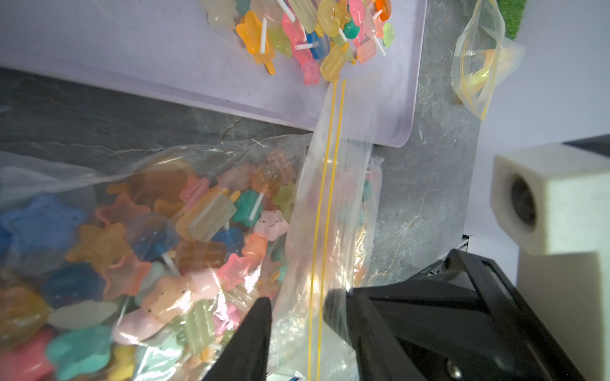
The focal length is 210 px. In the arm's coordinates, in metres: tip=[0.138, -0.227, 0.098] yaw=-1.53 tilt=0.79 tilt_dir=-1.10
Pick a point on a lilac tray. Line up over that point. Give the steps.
Lilac tray: pixel (147, 48)
Where the gripper would land: (248, 262)
Offset right in the image ≈ -0.037 m
Offset up in the image ≈ 0.113 m
Image right, in the arm's axes = (cos(yaw), sin(yaw)) = (cos(-1.53), sin(-1.53)) = (0.041, -0.999)
Image up, in the arm's axes = (-sin(yaw), cos(yaw)) = (0.999, 0.041)
Move = offset right · image right + offset up · image up = -0.037 · (0.041, -0.999) + 0.113 · (0.999, 0.041) = (0.111, 0.042) m
New position = tip + move = (0.138, -0.227) + (0.111, 0.042) = (0.249, -0.185) m
Length of the move = √(0.111² + 0.042²) = 0.119 m
Lined up already (within 0.02 m)? 0.119 ≥ 0.02, so no
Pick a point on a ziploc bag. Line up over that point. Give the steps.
Ziploc bag: pixel (138, 267)
Where the gripper would land: (248, 262)
Offset right in the image ≈ -0.052 m
Offset up in the image ≈ 0.014 m (measured in the arm's xy plane; from this camera angle, the point appears below the landing spot)
Image right, in the arm's axes = (cos(yaw), sin(yaw)) = (cos(-1.53), sin(-1.53)) = (0.041, -0.999)
Image up, in the arm's axes = (-sin(yaw), cos(yaw)) = (0.999, 0.041)
Move = offset right · image right + offset up · image up = -0.052 · (0.041, -0.999) + 0.014 · (0.999, 0.041) = (0.012, 0.053) m
New position = tip + move = (0.138, -0.227) + (0.012, 0.053) = (0.150, -0.174) m
Length of the move = √(0.012² + 0.053²) = 0.054 m
Lined up already (within 0.02 m)? 0.054 ≥ 0.02, so no
